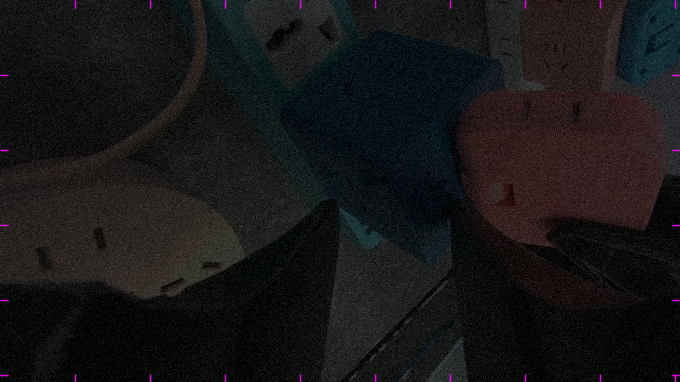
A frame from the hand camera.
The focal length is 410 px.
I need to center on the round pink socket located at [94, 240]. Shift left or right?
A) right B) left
B

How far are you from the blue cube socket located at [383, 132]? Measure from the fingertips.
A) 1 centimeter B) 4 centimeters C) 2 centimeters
B

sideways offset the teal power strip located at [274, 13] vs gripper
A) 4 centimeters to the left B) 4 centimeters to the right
A

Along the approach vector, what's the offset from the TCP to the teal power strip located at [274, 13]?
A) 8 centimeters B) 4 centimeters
B

